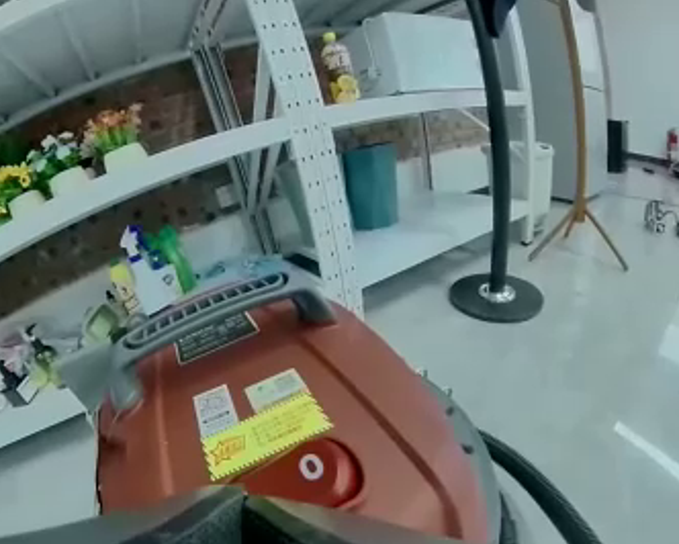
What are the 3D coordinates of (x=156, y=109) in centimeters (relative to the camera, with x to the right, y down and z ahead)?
(-65.5, -66.6, 102.9)

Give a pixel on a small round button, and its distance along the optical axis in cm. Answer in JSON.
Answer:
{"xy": [313, 471], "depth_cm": 11.0}

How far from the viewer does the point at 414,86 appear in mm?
930

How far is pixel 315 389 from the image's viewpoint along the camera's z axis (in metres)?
0.152

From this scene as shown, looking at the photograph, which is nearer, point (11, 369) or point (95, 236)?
point (11, 369)

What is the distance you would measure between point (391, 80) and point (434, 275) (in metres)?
0.677

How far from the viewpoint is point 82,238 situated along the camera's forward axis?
3.122ft

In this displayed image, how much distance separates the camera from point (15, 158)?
0.590 metres

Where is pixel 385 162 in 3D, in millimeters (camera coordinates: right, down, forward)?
(164, -375, 1099)

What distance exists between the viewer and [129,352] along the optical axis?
5.32 inches

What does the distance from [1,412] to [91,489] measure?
39.1cm

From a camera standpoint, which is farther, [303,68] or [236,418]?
[303,68]

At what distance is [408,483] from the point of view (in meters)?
0.106

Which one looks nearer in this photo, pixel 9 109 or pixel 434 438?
pixel 434 438

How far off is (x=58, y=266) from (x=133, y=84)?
77.6 centimetres

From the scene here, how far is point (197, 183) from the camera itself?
3.850 ft

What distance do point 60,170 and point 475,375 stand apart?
1.154 meters

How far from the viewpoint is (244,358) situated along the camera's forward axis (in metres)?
0.178
